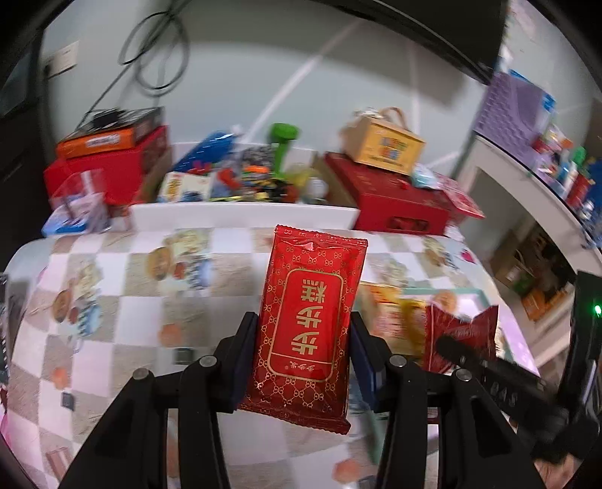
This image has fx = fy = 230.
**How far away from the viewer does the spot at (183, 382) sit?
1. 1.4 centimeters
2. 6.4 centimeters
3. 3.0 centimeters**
2.

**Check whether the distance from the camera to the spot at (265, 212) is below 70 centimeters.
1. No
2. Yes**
2.

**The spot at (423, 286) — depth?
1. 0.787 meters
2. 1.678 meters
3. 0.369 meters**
3.

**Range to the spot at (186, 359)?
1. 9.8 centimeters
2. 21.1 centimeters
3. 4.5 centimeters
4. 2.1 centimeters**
2.

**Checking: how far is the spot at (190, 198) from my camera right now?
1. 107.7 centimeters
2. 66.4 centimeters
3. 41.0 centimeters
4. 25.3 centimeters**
3.

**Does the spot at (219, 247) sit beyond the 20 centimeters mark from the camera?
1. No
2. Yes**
2.

